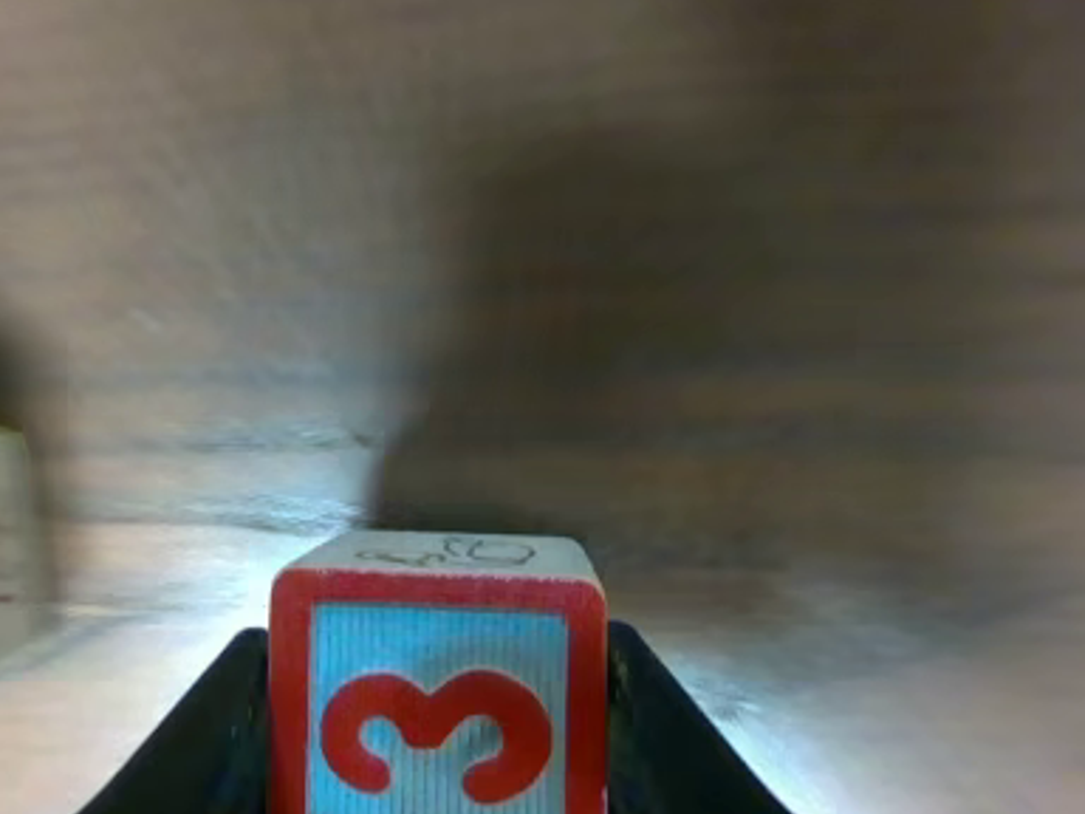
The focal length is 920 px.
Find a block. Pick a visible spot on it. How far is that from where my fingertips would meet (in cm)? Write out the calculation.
Where the fingertips would meet: pixel (419, 709), depth ~ 9.5 cm
Block: pixel (439, 628), depth ~ 7.7 cm
Forward = object depth - fingertip depth = 7.7 - 9.5 = -1.8 cm
Right of the fingertips ~ 0.2 cm
Down from the fingertips ~ -1.3 cm
Distance = sqrt(forward**2 + right**2 + down**2) = sqrt((-1.8)**2 + 0.2**2 + (-1.3)**2) = 2.2 cm
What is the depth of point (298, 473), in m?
0.118
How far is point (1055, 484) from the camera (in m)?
0.102
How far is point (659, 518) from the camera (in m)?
0.111
